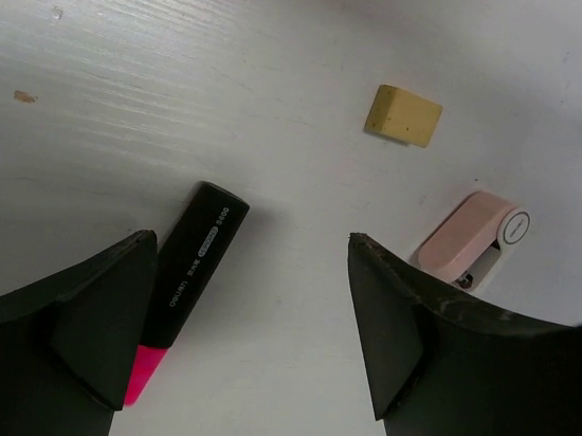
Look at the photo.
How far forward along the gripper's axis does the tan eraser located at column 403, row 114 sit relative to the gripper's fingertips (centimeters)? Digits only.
7.0
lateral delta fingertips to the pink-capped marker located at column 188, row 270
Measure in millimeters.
27 to the left
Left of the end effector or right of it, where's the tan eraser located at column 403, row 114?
right
